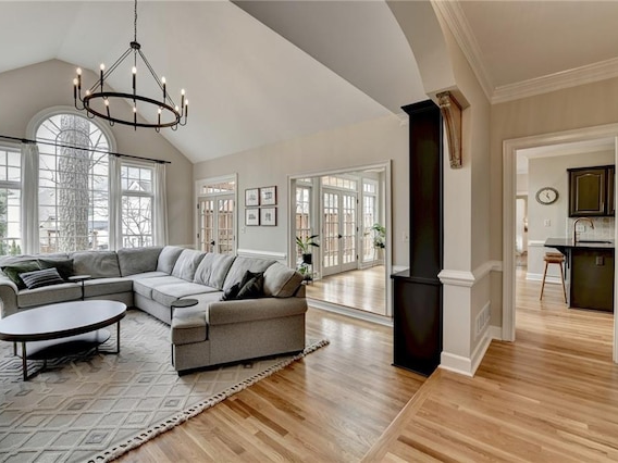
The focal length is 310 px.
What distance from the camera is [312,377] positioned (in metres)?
2.65

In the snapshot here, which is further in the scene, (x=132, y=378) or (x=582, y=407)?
(x=132, y=378)

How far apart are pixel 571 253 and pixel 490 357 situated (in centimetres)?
279

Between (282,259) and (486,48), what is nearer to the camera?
(486,48)

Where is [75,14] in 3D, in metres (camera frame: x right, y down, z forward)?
(-3.31, -3.09, 4.49)

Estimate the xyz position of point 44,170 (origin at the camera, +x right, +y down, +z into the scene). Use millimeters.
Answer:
(-4614, -1075, 5531)

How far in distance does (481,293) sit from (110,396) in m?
3.20

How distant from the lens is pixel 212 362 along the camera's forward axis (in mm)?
2811

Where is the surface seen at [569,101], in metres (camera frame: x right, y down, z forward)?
(2.39, -1.19, 2.73)

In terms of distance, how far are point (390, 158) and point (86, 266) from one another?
485 centimetres

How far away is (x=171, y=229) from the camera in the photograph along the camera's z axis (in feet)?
23.6

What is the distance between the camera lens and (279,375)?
270cm

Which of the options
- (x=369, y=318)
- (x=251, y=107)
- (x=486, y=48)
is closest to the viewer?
(x=486, y=48)

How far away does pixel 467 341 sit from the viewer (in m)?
2.33

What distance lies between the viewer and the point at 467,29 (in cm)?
215

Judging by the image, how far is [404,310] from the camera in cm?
271

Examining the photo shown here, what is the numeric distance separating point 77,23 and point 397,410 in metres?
6.49

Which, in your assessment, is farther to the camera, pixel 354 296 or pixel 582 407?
pixel 354 296

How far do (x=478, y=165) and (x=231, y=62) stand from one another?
3.69 m

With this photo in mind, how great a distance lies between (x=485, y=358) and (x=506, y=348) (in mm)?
393

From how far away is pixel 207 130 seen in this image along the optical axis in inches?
241

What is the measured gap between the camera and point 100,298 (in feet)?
15.1

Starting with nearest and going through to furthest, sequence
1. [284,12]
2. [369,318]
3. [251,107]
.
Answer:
[284,12] → [369,318] → [251,107]
